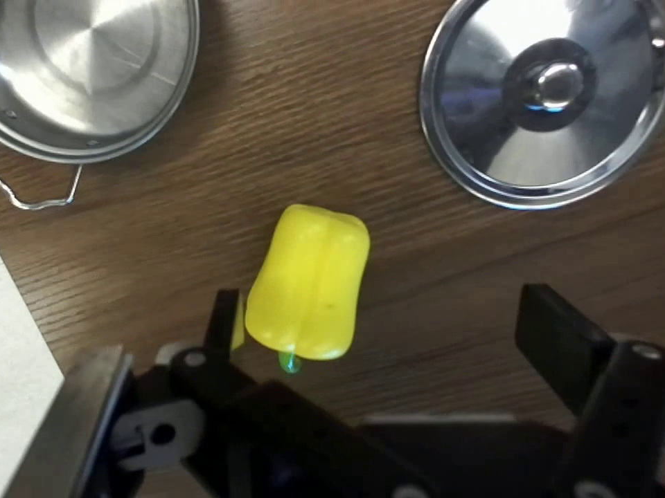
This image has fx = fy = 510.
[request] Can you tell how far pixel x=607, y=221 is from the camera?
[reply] That's 22.8 cm.
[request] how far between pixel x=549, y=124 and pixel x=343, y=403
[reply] Estimated: 15.9 cm.
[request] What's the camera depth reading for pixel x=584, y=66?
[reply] 20.3 cm.
